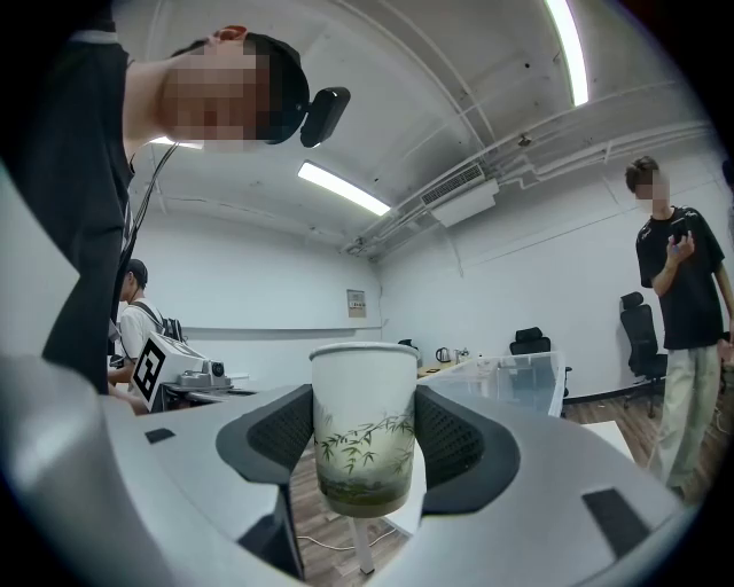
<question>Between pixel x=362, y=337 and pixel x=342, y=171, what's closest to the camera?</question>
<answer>Closer: pixel x=342, y=171</answer>
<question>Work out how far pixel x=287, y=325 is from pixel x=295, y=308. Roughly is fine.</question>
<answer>It comes to 1 foot.</answer>
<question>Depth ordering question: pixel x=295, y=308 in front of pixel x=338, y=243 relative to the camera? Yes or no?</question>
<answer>Yes</answer>
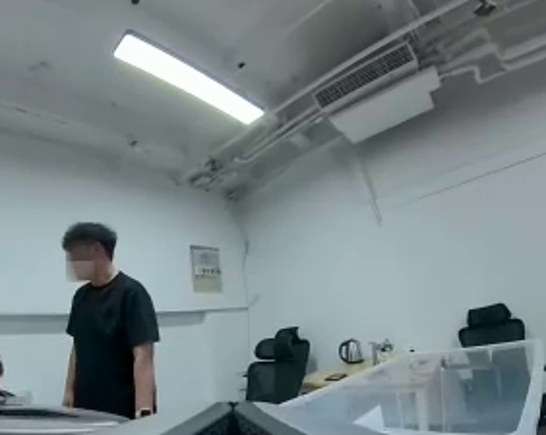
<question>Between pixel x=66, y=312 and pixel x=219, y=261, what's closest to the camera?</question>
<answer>Closer: pixel x=66, y=312</answer>
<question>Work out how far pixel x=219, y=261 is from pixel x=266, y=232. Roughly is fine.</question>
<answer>It comes to 2 feet.</answer>
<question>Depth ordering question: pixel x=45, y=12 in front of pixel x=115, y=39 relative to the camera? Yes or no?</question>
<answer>Yes</answer>
